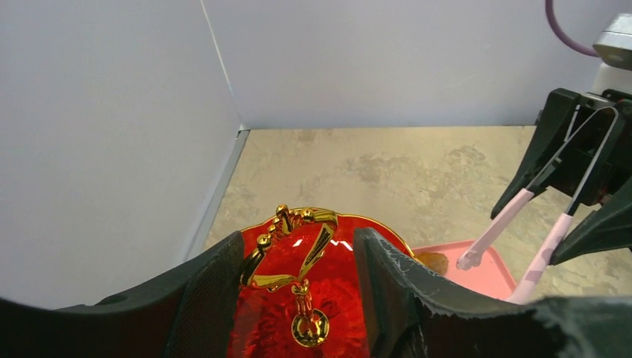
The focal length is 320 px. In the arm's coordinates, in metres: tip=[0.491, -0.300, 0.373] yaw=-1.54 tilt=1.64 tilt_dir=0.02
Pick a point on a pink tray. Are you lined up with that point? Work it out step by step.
Pink tray: at (488, 279)
Going straight down, the gripper lands: below the image
Offset right in the image ≈ 0.221 m
Offset up in the image ≈ 0.157 m
Image right, in the arm's axes = (cos(yaw), sin(yaw)) = (cos(-1.54), sin(-1.54)) = (0.031, -1.000)
Image up, in the arm's axes = (-sin(yaw), cos(yaw)) = (1.000, 0.031)
Move = offset right * image right + offset up * image up = 0.221 * (0.031, -1.000) + 0.157 * (1.000, 0.031) = (0.164, -0.216) m
New position = tip + move = (0.491, -0.300) + (0.164, -0.216) = (0.655, -0.516) m
Distance to move = sqrt(0.164^2 + (-0.216)^2) = 0.271 m
Lined up (within 0.02 m)? 0.271 >= 0.02, so no
